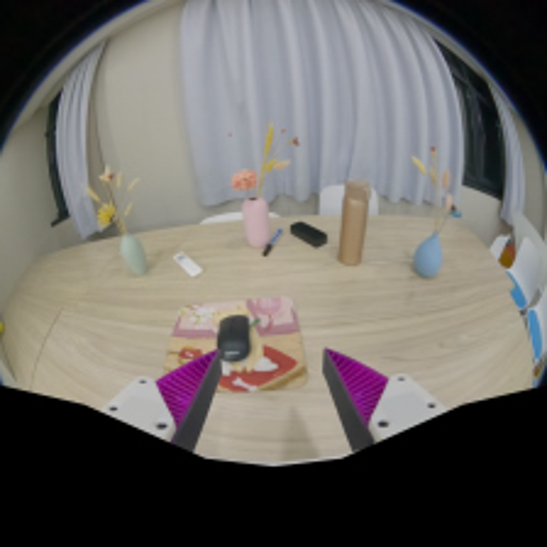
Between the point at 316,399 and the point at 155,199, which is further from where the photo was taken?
the point at 155,199

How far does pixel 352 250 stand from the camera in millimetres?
506

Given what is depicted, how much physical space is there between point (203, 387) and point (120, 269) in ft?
2.305

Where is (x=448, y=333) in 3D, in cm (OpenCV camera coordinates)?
(38.2, 13.3, 33.3)

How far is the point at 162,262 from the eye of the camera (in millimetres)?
610

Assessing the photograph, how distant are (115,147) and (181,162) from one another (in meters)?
0.523

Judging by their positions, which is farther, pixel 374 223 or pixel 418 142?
pixel 418 142

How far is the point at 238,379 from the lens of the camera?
0.319 m

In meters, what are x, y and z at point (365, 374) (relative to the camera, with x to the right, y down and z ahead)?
(0.055, 0.062, 0.110)

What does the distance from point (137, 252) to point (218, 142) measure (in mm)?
746

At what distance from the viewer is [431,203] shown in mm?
1120

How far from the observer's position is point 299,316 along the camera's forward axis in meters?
0.423

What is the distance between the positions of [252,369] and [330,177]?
103.3 cm

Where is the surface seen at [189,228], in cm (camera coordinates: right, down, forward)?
(-33.3, -17.5, 78.4)

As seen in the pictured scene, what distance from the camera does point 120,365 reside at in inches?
12.89

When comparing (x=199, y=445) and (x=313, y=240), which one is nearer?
(x=199, y=445)

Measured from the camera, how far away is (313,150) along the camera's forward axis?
0.963 meters

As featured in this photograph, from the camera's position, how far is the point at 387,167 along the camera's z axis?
98.6cm

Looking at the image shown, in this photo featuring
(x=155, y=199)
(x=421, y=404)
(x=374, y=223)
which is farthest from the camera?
(x=155, y=199)

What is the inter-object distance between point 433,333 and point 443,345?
1.53 inches

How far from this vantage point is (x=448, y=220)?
757 mm

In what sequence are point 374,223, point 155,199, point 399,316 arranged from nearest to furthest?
1. point 399,316
2. point 374,223
3. point 155,199

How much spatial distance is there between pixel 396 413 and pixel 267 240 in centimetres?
57.6
